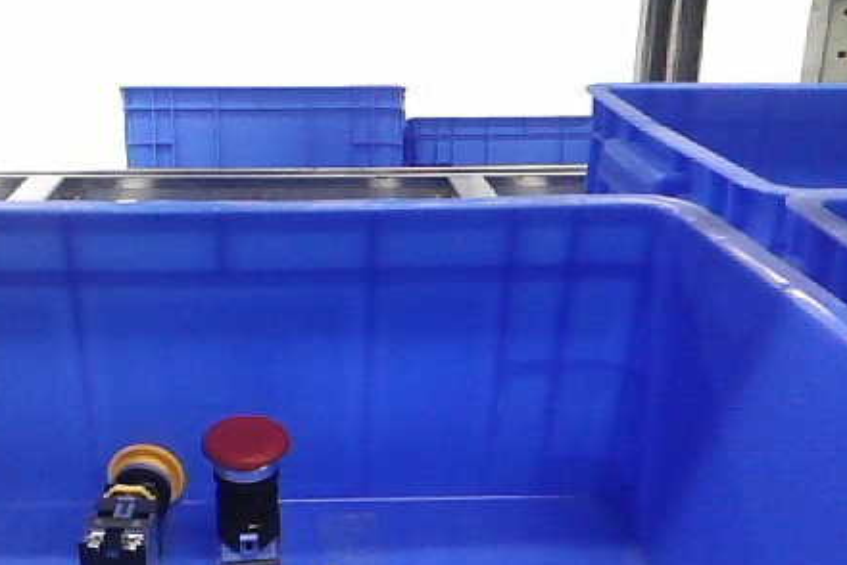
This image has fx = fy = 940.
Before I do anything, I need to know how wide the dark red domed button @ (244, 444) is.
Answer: Something like 3.7 cm.
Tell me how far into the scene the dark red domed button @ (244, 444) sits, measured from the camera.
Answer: Its depth is about 39.0 cm.
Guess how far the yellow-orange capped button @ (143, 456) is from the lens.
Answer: Close to 45.1 cm.
